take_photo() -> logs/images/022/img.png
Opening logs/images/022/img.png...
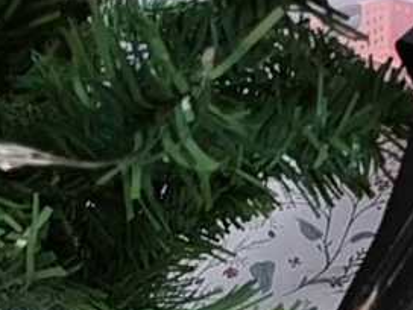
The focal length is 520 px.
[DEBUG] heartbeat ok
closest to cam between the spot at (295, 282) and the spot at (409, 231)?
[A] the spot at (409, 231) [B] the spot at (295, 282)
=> A
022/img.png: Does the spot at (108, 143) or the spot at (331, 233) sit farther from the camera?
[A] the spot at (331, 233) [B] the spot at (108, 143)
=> A
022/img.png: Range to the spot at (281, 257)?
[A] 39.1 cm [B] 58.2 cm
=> A
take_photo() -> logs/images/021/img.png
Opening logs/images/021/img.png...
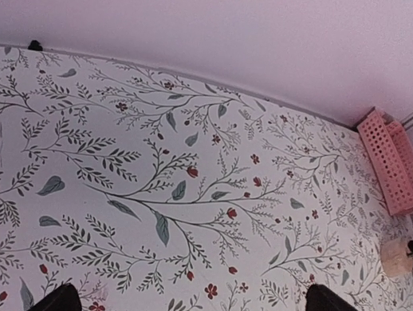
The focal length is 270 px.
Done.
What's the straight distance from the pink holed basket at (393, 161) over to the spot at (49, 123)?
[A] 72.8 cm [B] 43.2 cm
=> A
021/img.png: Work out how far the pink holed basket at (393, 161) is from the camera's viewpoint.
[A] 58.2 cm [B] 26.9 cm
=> A
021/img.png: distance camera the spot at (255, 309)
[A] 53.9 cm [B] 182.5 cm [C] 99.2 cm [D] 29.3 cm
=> D
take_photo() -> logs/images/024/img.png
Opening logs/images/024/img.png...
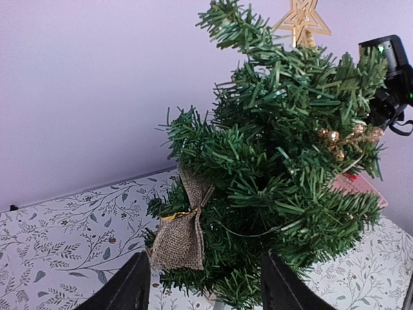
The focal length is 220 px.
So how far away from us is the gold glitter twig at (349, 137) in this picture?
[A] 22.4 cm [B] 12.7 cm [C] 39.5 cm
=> B
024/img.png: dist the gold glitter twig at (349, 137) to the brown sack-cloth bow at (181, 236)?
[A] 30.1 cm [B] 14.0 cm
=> B
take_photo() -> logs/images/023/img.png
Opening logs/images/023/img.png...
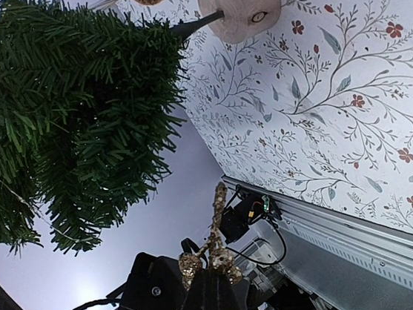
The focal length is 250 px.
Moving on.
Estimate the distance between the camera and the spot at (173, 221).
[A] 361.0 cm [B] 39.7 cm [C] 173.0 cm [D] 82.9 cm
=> D
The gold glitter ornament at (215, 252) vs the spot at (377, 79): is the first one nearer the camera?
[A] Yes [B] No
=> A
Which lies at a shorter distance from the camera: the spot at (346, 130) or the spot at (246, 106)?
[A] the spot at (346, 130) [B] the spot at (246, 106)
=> A
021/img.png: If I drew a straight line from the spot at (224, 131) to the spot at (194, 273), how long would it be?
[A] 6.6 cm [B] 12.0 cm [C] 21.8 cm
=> C
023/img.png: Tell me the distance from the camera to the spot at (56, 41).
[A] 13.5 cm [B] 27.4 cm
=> A
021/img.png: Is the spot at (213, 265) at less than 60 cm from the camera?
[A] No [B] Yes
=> B
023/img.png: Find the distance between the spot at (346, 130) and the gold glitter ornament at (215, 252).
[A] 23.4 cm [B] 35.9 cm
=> A
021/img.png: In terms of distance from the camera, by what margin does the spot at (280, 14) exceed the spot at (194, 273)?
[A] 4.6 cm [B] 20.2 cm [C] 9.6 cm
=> C
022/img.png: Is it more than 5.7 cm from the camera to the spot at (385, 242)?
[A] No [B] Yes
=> B
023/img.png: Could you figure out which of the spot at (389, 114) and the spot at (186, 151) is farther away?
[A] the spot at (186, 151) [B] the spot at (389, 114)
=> A
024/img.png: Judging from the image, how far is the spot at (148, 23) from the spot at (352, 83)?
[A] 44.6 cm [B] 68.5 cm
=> A
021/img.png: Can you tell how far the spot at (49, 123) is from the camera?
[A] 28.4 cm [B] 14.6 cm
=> A
